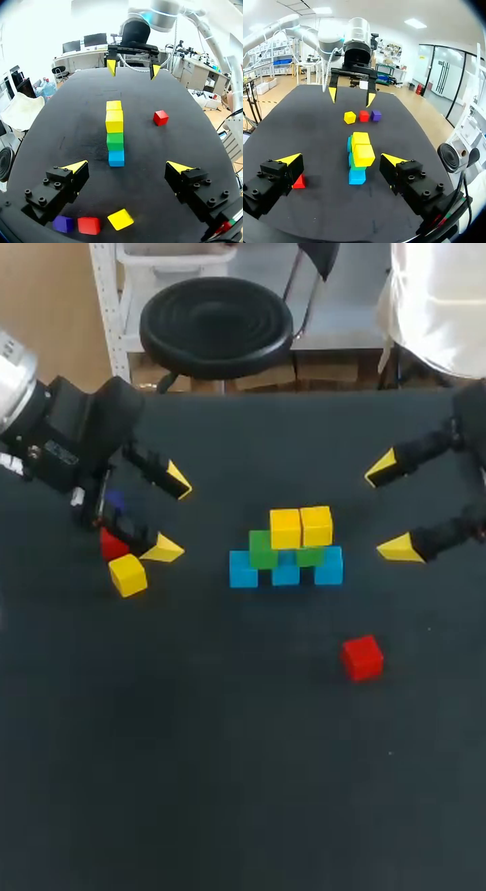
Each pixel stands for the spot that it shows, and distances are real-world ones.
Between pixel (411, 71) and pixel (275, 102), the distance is 197.8 in.
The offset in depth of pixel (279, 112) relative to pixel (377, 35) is -57.7 in.
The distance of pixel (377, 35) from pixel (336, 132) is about 97.1 in.
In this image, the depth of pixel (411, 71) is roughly 160.1 in.
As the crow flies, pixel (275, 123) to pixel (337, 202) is 12.7 in.
